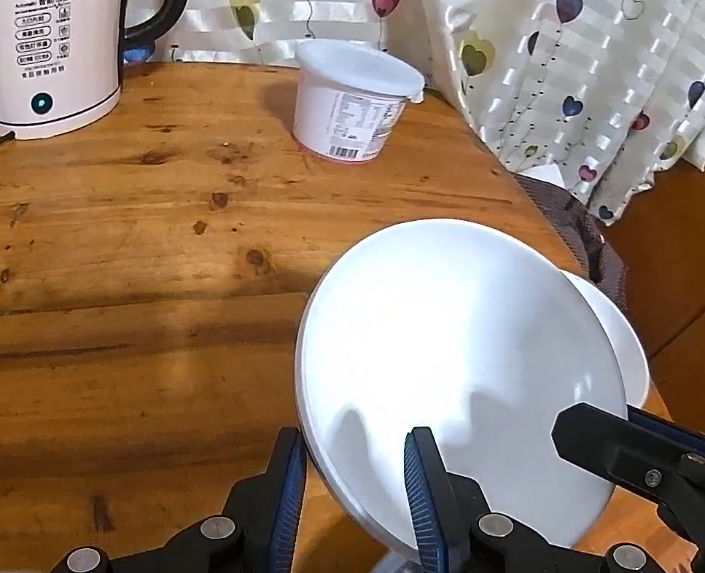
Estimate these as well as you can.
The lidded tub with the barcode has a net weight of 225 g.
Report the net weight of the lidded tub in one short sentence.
The lidded tub has a net weight of 225 g.
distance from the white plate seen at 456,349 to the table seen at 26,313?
~0.241 metres
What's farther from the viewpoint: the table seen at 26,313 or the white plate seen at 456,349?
the table
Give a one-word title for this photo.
Tabletop
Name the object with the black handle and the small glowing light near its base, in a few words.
An electric kettle
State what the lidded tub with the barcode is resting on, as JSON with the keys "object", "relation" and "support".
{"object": "lidded tub", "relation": "on", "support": "wooden table"}
